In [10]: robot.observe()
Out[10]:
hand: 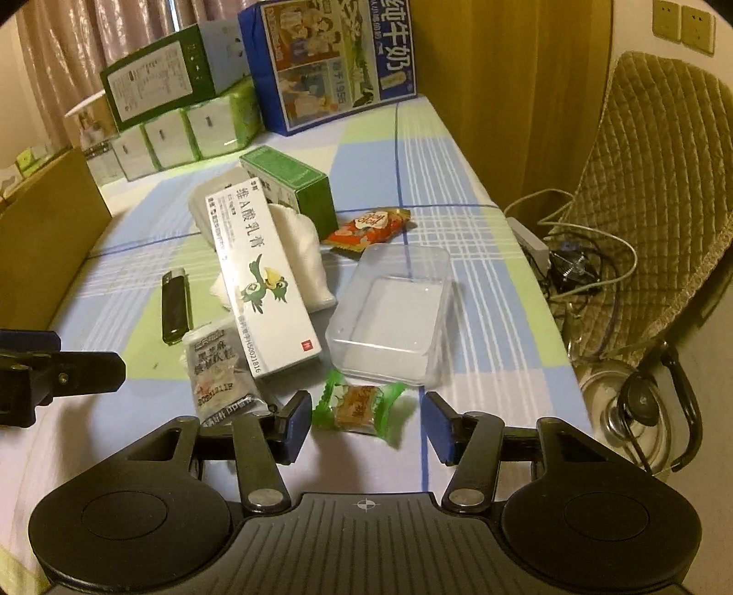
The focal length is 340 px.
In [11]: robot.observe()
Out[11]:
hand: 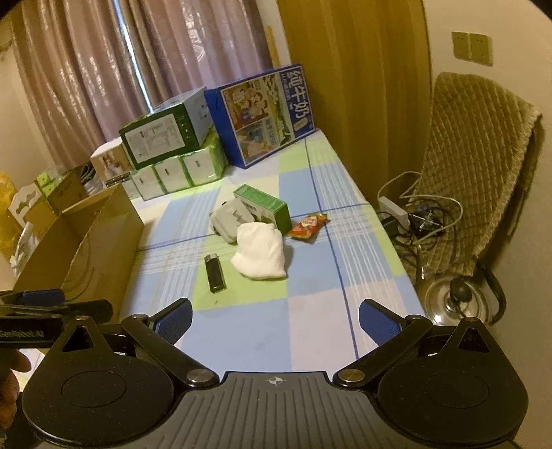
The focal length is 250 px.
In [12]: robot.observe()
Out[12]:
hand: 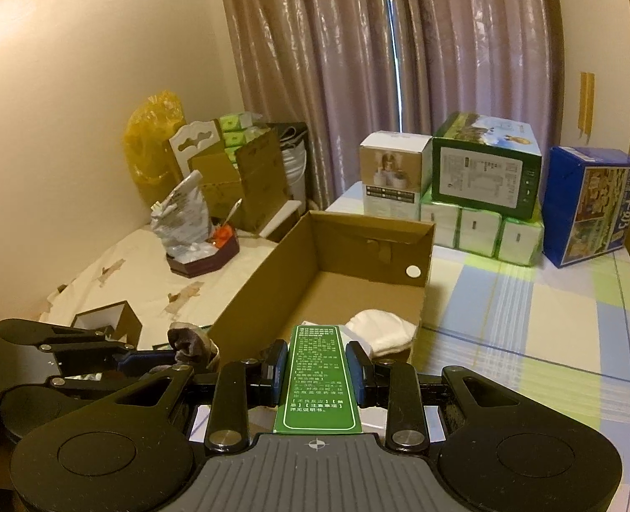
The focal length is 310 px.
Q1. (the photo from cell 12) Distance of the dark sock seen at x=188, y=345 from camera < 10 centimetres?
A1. No.

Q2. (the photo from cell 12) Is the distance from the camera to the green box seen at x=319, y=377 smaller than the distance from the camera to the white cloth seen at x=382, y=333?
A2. Yes.

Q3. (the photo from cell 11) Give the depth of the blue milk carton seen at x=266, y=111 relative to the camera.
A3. It's about 62.8 centimetres away.

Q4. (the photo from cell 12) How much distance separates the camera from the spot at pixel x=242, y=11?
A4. Close to 149.0 centimetres.

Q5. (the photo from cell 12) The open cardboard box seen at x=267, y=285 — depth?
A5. The depth is 43.4 centimetres.

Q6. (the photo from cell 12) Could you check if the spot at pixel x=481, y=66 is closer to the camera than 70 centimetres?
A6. No.

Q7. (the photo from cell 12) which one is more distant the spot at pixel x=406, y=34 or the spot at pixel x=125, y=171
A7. It would be the spot at pixel x=125, y=171.

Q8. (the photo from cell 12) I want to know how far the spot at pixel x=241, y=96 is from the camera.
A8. Roughly 185.5 centimetres from the viewpoint.

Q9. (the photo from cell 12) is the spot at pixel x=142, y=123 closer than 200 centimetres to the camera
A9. Yes.

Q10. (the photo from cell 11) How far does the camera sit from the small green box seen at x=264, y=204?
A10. Maybe 42.9 centimetres.

